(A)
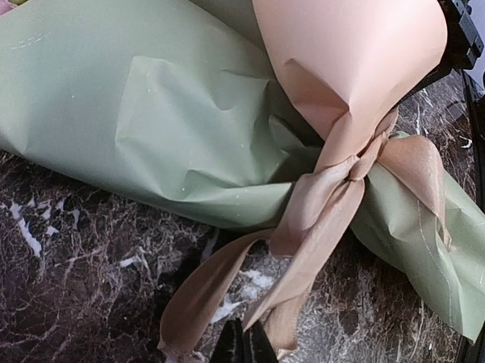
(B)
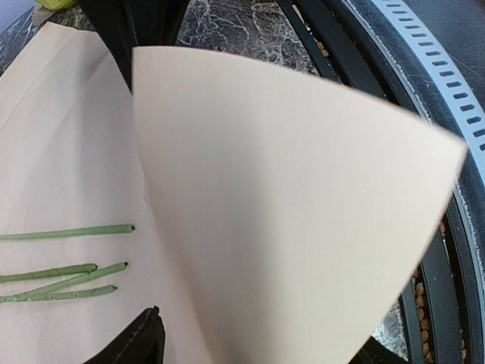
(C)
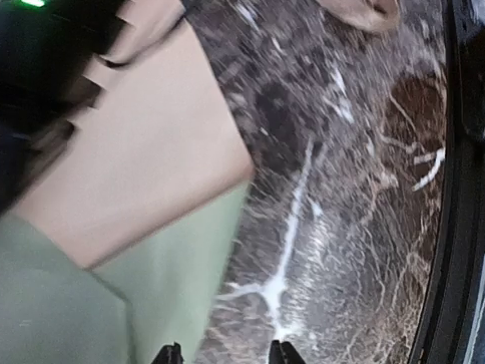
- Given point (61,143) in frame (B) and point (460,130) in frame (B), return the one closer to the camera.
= point (460,130) in frame (B)
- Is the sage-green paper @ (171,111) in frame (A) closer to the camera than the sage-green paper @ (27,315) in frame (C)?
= yep
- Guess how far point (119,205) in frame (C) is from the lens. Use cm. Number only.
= 17.9
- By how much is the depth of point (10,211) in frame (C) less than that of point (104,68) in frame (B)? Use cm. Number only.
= 4.6
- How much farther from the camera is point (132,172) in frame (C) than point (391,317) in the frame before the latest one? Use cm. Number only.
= 7.0
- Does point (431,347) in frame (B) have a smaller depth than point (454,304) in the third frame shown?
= yep
